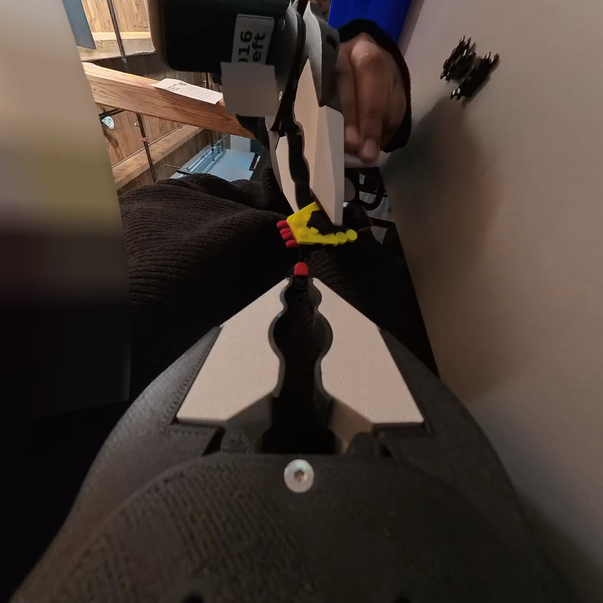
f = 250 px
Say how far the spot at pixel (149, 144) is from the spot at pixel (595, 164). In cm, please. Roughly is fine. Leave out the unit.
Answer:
507
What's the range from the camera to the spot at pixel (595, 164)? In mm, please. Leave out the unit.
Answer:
78
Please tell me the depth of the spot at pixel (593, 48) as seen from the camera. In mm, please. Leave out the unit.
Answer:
86
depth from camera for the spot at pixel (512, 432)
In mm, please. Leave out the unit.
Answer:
88
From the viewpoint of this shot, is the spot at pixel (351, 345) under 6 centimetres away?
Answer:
No.
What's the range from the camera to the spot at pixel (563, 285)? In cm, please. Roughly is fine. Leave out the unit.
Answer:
8
